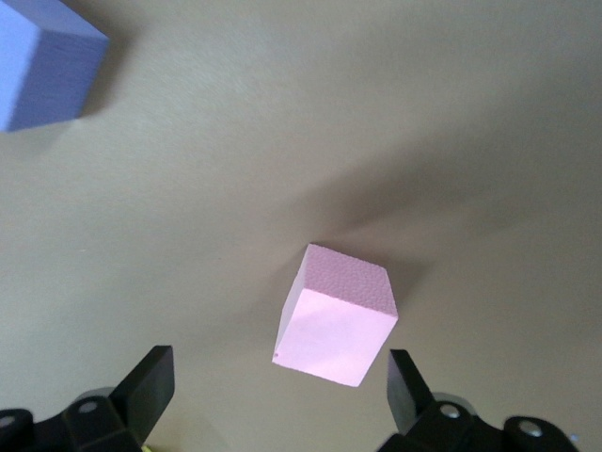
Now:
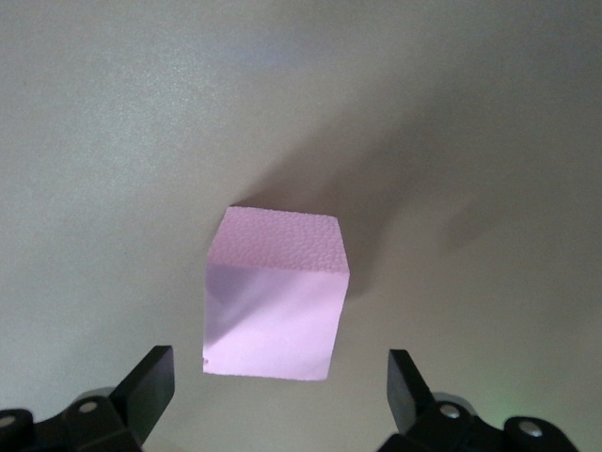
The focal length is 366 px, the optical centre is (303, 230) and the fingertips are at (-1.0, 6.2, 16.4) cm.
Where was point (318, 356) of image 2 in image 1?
[358, 368]
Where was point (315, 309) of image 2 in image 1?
[367, 335]
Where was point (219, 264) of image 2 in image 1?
[312, 291]
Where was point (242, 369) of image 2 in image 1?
[300, 366]
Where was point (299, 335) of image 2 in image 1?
[349, 351]
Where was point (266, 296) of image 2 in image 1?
[336, 319]
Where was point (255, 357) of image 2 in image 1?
[313, 360]
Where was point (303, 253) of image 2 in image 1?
[366, 295]
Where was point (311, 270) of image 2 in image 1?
[373, 309]
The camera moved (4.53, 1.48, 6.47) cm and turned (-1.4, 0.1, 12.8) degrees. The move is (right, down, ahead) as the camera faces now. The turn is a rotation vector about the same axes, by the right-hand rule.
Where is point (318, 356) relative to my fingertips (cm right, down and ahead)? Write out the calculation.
Match in image 1: (358, 368)
Lens distortion: small
Corrected for the turn = (358, 368) rotated by (1.4, -0.1, -12.8) degrees = (385, 343)
Parallax in x = 385 − 318 = 67 px
Pixels from centre = 385 − 303 = 82 px
Depth = (focal length × move right − pixels from centre × move ahead) ÷ parallax = (366 × 4.53 − 82 × 6.47) ÷ 67 = (1657.98 − 530.54) ÷ 67 = 1127.44 ÷ 67 = 16.8 cm
Right of the camera = (x − centre x) × depth ÷ focal length = (318 − 303) × 16.8 ÷ 366 = 0.7 cm
Down from the camera = (y − centre y) × depth ÷ focal length = (356 − 230) × 16.8 ÷ 366 = 5.8 cm
From the fingertips = (right, down, depth) − fingertips = (0.7, 5.8, 16.8) − (-1.0, 6.2, 16.4) = (1.7, -0.4, 0.4) cm
If I closed now, would that point be between the fingertips? maybe
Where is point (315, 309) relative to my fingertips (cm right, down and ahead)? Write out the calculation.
Match in image 1: (367, 335)
Lens distortion: small
Corrected for the turn = (367, 335) rotated by (1.4, -0.1, -12.8) degrees = (386, 309)
Parallax in x = 386 − 315 = 71 px
Pixels from centre = 386 − 303 = 83 px
Depth = (focal length × move right − pixels from centre × move ahead) ÷ parallax = (366 × 4.53 − 83 × 6.47) ÷ 71 = (1657.98 − 537.01) ÷ 71 = 1120.97 ÷ 71 = 15.8 cm
Right of the camera = (x − centre x) × depth ÷ focal length = (315 − 303) × 15.8 ÷ 366 = 0.5 cm
Down from the camera = (y − centre y) × depth ÷ focal length = (309 − 230) × 15.8 ÷ 366 = 3.4 cm
From the fingertips = (right, down, depth) − fingertips = (0.5, 3.4, 15.8) − (-1.0, 6.2, 16.4) = (1.5, -2.8, -0.6) cm
If I closed now, would that point be between the fingertips? no
